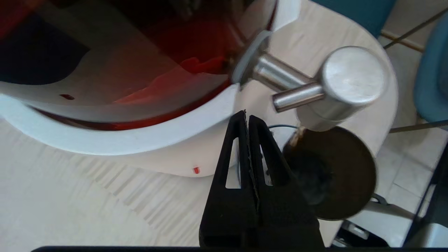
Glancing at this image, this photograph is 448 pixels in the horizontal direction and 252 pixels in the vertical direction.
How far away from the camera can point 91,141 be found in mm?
106

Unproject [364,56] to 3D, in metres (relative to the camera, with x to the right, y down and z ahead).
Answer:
(0.054, -0.028, 0.087)

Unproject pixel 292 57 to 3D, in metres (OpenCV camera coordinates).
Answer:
(0.117, -0.123, 0.389)

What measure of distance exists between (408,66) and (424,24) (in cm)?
25.7

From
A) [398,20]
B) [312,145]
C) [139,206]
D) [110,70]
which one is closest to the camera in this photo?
[110,70]

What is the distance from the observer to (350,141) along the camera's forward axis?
0.622ft

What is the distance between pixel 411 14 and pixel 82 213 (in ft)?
4.723

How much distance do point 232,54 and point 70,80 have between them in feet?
0.216

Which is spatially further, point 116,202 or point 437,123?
point 437,123

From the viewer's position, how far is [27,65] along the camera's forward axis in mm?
74

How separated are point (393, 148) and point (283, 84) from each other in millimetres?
1170

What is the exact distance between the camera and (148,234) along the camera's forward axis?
12.88 inches

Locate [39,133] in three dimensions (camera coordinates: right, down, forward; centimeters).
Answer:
(-8.9, 0.2, 11.0)

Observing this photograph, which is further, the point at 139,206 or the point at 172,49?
the point at 139,206

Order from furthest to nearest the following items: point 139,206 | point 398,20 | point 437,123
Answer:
point 398,20 > point 437,123 > point 139,206

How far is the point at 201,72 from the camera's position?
0.335ft

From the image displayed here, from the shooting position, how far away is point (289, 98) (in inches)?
3.62

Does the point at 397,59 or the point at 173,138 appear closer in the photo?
the point at 173,138

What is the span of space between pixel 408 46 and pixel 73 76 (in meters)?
1.465

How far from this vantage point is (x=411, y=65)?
1095 millimetres

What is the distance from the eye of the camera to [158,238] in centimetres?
32.4

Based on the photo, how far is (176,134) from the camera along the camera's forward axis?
10.5 centimetres

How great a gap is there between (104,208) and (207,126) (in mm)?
318
